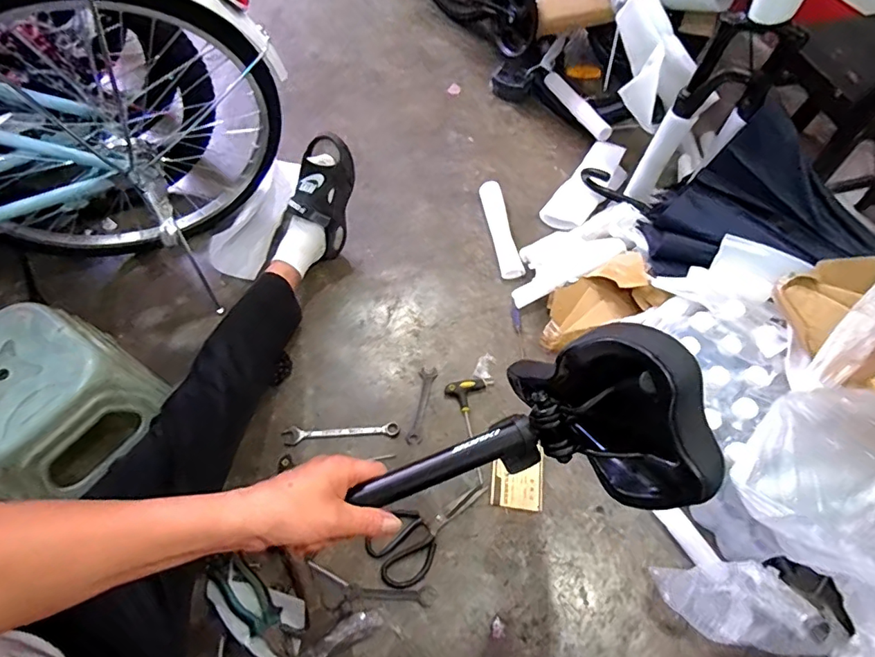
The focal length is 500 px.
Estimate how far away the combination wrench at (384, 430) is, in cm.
93.8
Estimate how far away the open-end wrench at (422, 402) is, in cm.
98.0
